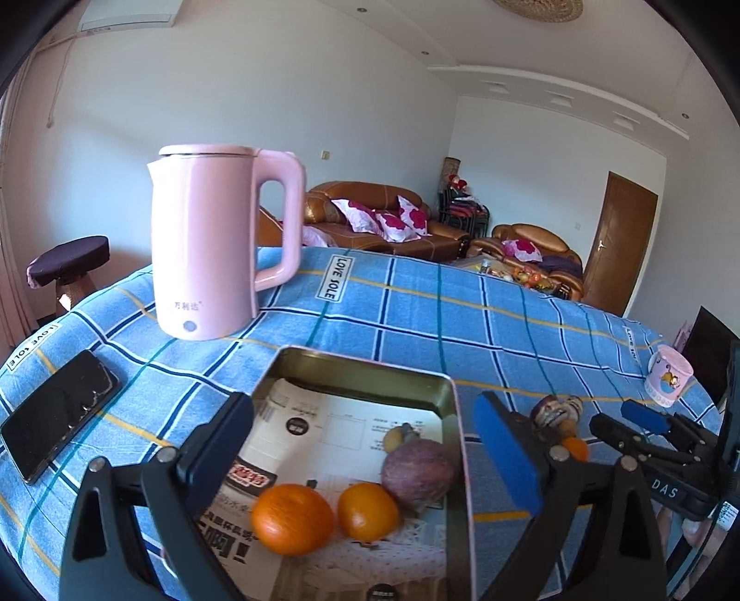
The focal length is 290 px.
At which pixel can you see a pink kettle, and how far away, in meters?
(217, 245), 0.262 meters

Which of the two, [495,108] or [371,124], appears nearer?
[371,124]

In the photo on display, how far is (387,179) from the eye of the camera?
3236mm

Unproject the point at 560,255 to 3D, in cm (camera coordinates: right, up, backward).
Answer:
(262.3, 79.8, -300.6)

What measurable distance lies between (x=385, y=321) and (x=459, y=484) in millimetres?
246

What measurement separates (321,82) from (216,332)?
281.6 cm

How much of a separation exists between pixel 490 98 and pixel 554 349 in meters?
4.849

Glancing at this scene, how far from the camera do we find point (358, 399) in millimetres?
252

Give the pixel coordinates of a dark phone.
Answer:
(55, 411)

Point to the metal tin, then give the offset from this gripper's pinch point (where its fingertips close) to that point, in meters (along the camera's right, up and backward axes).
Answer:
[360, 365], offset (-0.001, -0.007, -0.105)

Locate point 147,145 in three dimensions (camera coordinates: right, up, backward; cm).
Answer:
(-149.7, 119.5, -126.8)

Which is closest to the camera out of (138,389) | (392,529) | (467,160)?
(392,529)

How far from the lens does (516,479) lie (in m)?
0.070

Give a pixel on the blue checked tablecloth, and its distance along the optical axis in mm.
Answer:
(416, 305), 398 mm

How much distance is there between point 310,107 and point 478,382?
9.012 ft

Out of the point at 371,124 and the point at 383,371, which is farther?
the point at 371,124

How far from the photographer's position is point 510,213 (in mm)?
3628

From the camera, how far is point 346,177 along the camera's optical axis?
9.106 ft

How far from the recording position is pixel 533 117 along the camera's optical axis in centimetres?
288.8

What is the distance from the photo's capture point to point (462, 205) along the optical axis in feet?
11.802

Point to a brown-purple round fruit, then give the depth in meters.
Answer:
[421,471], 0.147 meters

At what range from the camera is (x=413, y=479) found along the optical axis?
145 millimetres
